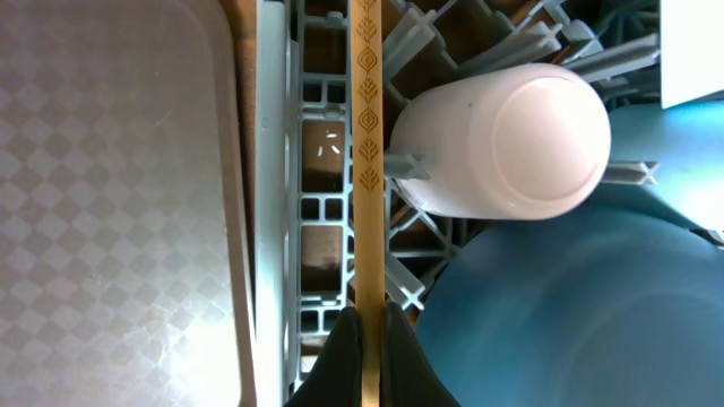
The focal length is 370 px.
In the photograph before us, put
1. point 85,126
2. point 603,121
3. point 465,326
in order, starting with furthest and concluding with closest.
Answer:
point 85,126, point 465,326, point 603,121

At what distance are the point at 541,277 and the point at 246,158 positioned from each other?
16.7cm

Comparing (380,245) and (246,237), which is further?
(246,237)

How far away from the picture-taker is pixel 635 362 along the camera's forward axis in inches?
5.44

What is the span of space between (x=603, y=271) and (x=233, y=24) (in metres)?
0.23

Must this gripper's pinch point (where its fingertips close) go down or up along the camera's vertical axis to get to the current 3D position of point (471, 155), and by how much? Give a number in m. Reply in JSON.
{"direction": "up", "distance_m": 0.051}

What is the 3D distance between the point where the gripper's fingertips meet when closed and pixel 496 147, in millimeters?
79

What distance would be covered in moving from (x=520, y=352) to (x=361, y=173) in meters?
0.11

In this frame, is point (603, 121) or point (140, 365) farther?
point (140, 365)

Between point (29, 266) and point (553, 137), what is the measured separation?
0.887ft

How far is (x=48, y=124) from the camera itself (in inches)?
7.81

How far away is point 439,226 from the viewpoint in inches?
9.01

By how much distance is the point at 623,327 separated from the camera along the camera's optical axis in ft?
0.47

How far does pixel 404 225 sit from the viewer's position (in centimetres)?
21.9

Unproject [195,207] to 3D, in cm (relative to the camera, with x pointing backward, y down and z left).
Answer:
(-21.5, 0.3, 9.6)

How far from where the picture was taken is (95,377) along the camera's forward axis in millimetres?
214

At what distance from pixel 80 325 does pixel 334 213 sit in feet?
0.53

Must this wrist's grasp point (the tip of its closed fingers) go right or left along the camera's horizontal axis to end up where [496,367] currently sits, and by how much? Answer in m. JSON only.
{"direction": "right", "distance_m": 0.056}

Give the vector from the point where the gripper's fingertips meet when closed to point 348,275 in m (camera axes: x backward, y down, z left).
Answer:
(-0.127, 0.009, 0.006)

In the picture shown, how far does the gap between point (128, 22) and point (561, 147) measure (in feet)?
0.74

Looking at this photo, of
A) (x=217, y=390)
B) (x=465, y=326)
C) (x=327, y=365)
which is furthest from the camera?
(x=217, y=390)

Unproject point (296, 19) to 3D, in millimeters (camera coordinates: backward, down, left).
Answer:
(-204, -102, 34)

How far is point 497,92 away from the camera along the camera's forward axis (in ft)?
0.42

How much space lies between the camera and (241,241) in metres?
0.22

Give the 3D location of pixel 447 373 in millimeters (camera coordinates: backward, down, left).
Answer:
(-158, 74, -38)

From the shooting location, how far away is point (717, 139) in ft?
0.54

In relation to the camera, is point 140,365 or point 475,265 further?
point 140,365
